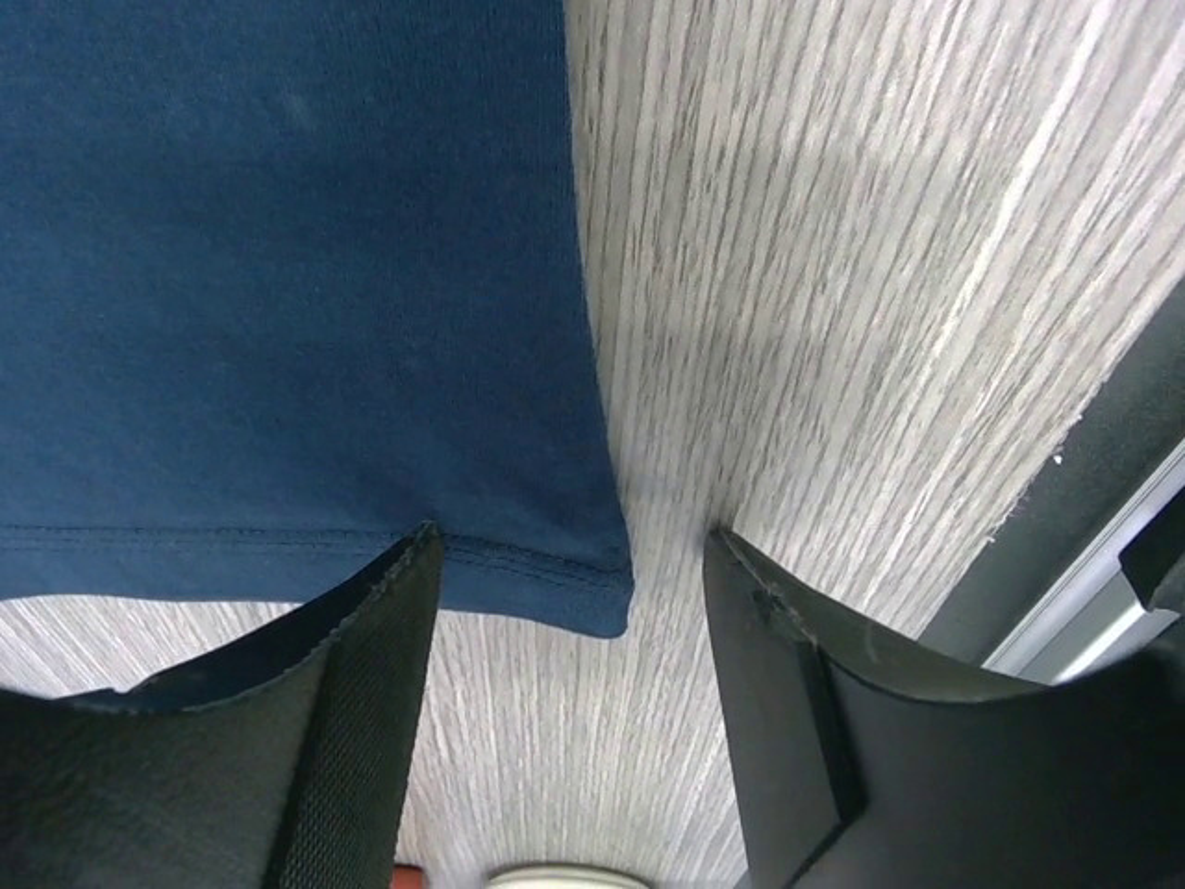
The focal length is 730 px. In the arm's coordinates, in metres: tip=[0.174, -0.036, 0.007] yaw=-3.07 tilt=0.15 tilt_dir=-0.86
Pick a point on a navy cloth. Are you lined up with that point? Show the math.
Navy cloth: at (293, 332)
Where the gripper would land: (577, 537)
Gap right in the image: about -0.046 m
Gap up in the image: about 0.048 m
Image right, in the arm's axes = (cos(yaw), sin(yaw)) = (cos(-3.07), sin(-3.07)) = (-0.997, -0.072)
Image up, in the arm's axes = (-sin(yaw), cos(yaw)) = (0.072, -0.997)
Move = gap right * image right + gap up * image up = -0.046 * (-0.997, -0.072) + 0.048 * (0.072, -0.997) = (0.049, -0.045) m
Target = tip + move = (0.174, -0.036) + (0.049, -0.045) = (0.223, -0.081) m
Distance to move = sqrt(0.049^2 + (-0.045)^2) = 0.067 m
Lined up (within 0.02 m)? 0.067 >= 0.02, so no
